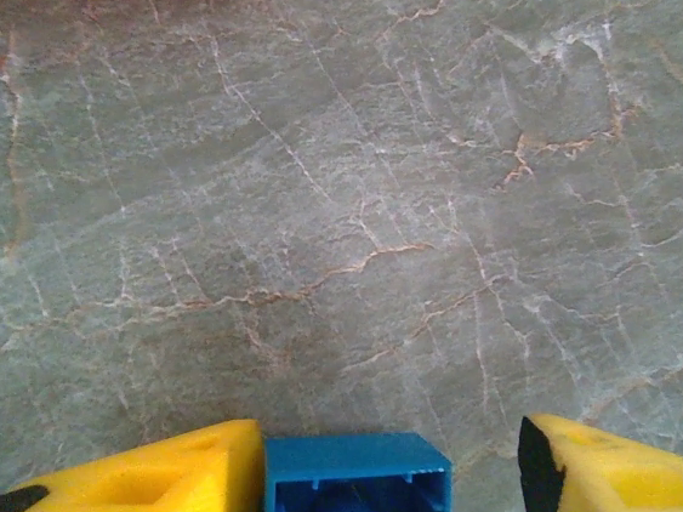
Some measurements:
**Question:** left/right distance from the fingertips to the blue lego
Use inches.
**Answer:** 0.3 inches left

